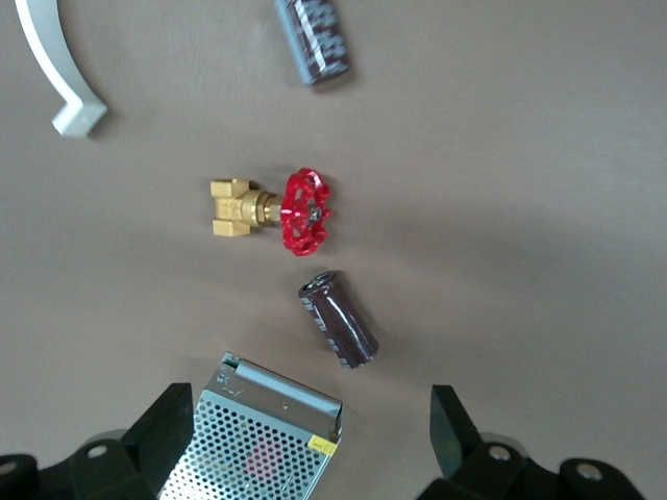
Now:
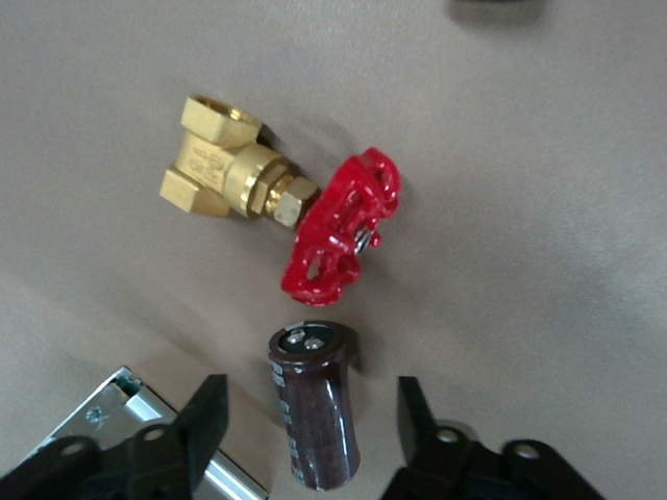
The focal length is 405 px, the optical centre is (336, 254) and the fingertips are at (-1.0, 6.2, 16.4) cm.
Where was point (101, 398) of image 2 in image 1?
[221, 370]
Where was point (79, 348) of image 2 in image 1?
[197, 352]
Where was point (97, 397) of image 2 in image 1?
[218, 370]
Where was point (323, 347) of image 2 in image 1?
[325, 280]
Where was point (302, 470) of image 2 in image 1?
[343, 356]
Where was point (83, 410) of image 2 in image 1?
[214, 377]
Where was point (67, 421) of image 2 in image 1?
[208, 383]
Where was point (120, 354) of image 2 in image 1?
[221, 346]
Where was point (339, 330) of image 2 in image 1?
[332, 272]
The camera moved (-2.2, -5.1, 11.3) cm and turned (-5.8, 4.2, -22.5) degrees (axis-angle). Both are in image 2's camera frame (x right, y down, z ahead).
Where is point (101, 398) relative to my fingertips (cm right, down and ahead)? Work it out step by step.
In image 1: (221, 370)
Lens distortion: small
With the camera's turn undone = (221, 370) rotated by (5.8, -4.2, 22.5) degrees = (163, 272)
Disparity in y = 272 - 398 = -126 px
Pixels from centre = 272 - 254 = 18 px
Depth = (focal length * move down - pixels from centre * move ahead) / disparity = (405 * (-5.1) - 18 * 11.3) / (-126) = (-2065.5 - 203.4) / (-126) = -2268.9 / (-126) = 18.0 cm
Right of the camera ≈ -10.6 cm
Down from the camera ≈ 6.5 cm
From the fingertips = (right, down, depth) - fingertips = (-10.6, 6.5, 18.0) - (-1.0, 6.2, 16.4) = (-9.6, 0.3, 1.6) cm
Between the fingers? no
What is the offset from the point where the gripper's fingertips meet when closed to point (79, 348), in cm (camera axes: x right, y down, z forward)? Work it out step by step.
In image 1: (197, 352)
Lens distortion: small
With the camera's turn undone = (197, 352) rotated by (5.8, -4.2, 22.5) degrees = (146, 246)
Disparity in y = 246 - 348 = -102 px
Pixels from centre = 246 - 254 = -8 px
Depth = (focal length * move down - pixels from centre * move ahead) / disparity = (405 * (-5.1) - (-8) * 11.3) / (-102) = (-2065.5 - (-90.4)) / (-102) = -1975.1 / (-102) = 19.4 cm
Right of the camera ≈ -12.5 cm
Down from the camera ≈ 4.6 cm
From the fingertips = (right, down, depth) - fingertips = (-12.5, 4.6, 19.4) - (-1.0, 6.2, 16.4) = (-11.5, -1.6, 3.0) cm
Between the fingers? no
